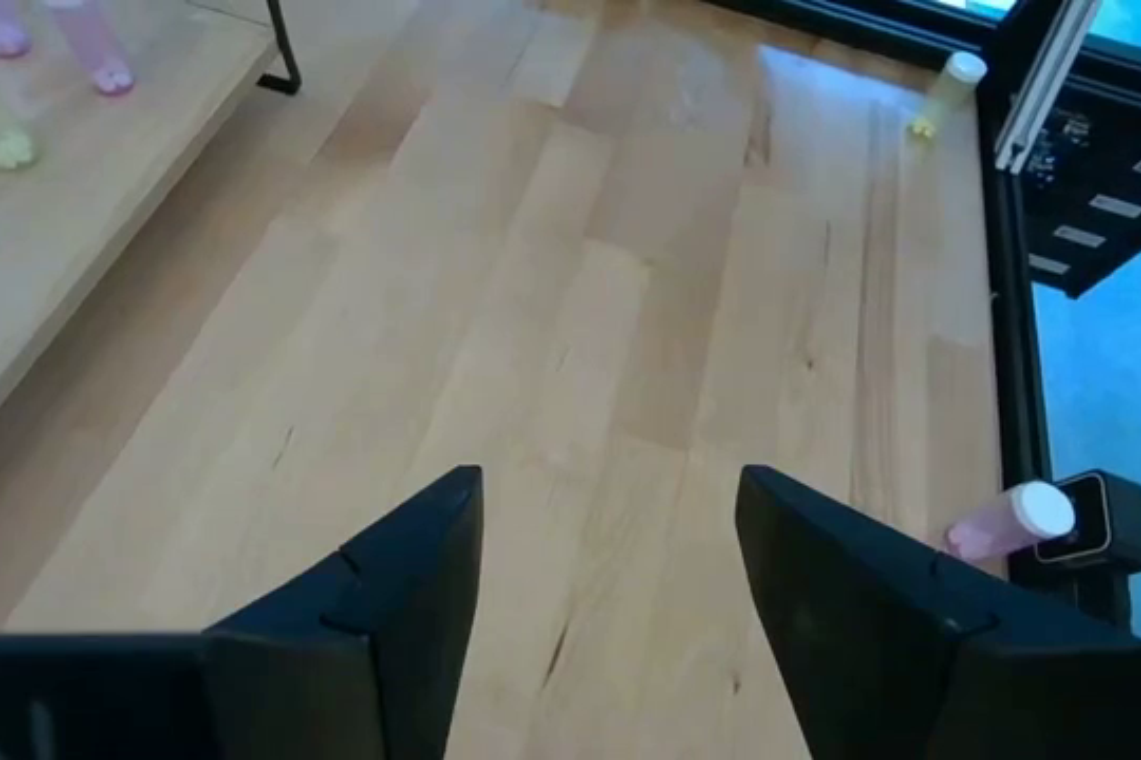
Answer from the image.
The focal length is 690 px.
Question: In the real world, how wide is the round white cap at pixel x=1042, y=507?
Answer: 2.8 centimeters

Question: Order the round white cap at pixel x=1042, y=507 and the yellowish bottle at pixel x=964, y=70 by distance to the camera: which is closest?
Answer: the round white cap

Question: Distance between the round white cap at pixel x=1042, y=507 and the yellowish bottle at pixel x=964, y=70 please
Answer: 34.5 centimeters

